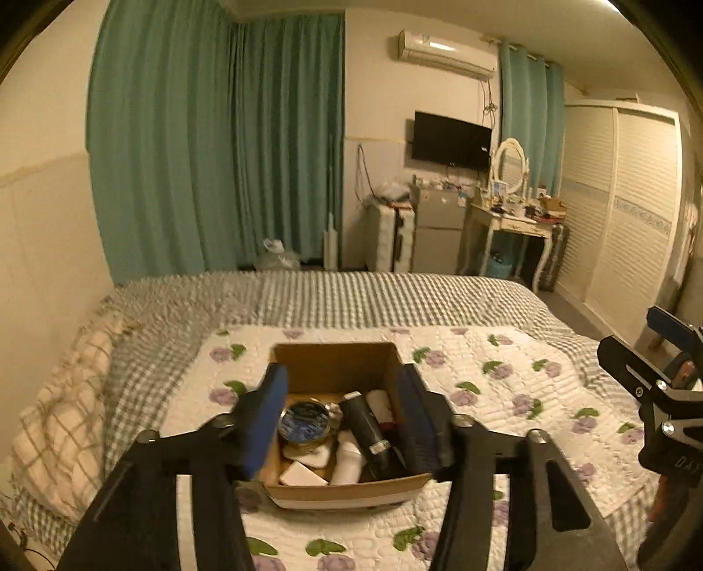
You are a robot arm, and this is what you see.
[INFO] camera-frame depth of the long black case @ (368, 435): 32.1 cm.
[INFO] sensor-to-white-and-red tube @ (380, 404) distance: 39.2 cm.
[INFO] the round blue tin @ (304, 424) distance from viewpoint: 34.3 cm.
